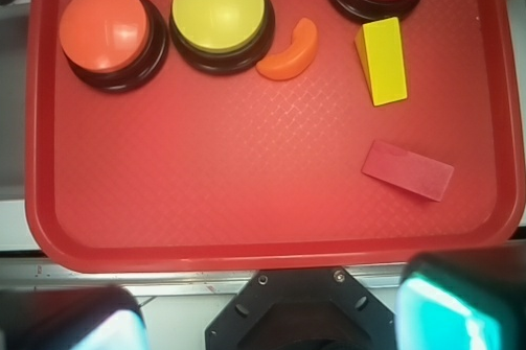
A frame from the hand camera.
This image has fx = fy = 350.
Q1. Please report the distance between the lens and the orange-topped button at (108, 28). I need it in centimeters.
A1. 27.6

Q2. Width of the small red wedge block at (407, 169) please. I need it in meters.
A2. 0.033

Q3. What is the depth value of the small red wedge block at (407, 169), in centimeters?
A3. 29.3

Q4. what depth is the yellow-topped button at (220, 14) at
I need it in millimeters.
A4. 276

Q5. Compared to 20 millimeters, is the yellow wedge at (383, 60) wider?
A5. yes

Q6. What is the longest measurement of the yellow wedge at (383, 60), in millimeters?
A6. 71

